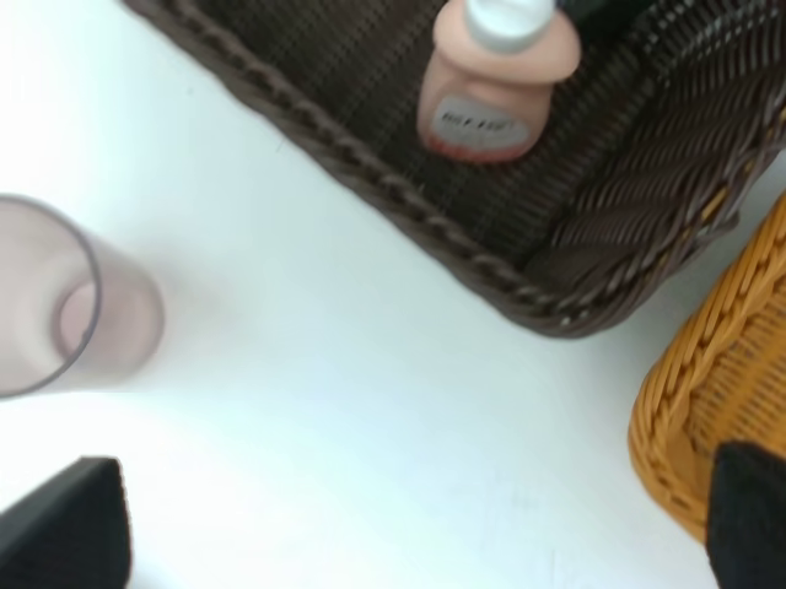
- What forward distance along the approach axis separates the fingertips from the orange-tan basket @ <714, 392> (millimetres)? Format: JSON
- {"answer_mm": 199}
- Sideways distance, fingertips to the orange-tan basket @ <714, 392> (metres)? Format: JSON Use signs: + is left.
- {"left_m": -0.143}
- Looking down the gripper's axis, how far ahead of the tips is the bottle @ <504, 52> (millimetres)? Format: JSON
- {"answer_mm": 163}
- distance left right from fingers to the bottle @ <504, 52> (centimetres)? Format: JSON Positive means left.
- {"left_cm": -3.3}
